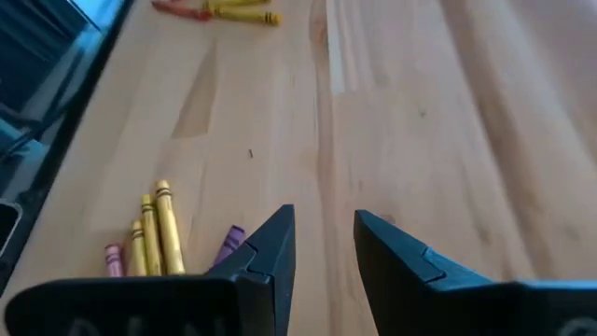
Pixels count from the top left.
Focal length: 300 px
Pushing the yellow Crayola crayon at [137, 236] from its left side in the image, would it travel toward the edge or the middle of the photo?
the middle
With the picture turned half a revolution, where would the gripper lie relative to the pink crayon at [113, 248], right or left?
left
